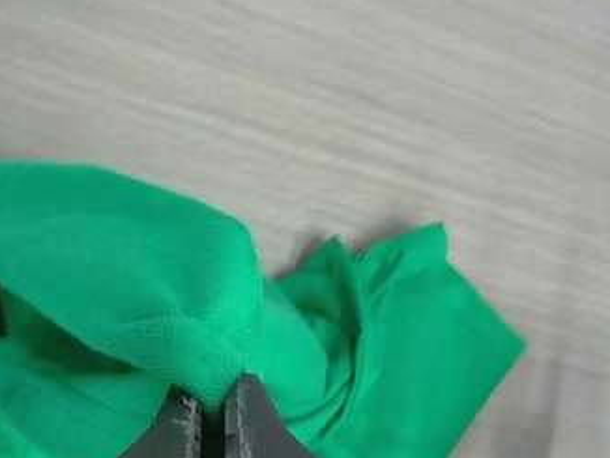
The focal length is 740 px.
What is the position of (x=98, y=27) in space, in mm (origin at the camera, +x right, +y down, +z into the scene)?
(-133, -129, 473)

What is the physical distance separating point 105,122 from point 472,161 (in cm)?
26.9

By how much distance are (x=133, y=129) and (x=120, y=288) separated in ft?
1.019

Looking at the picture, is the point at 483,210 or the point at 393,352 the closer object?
the point at 393,352

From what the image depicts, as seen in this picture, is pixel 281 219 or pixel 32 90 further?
pixel 281 219

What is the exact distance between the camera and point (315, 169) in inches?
20.32

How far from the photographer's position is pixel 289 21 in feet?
1.721

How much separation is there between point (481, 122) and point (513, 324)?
0.153 metres

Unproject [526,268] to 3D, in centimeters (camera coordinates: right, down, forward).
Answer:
(16.6, 3.1, 57.0)

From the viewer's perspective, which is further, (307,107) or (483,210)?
(483,210)

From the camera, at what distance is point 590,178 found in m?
0.604

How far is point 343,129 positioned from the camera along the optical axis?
0.528 meters

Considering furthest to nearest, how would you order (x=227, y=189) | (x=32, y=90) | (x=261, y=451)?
(x=227, y=189) → (x=32, y=90) → (x=261, y=451)

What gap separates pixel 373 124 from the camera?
538 millimetres

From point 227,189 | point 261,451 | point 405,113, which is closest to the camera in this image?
point 261,451

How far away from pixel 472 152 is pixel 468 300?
0.111m

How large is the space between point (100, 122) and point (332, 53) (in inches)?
6.80

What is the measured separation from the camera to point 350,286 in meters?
0.495

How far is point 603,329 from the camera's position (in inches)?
23.18

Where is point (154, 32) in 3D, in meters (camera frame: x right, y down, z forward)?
(-0.099, -0.128, 0.487)

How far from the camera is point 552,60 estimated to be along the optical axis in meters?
0.606

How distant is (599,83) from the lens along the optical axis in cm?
62.0

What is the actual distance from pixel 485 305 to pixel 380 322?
0.278ft
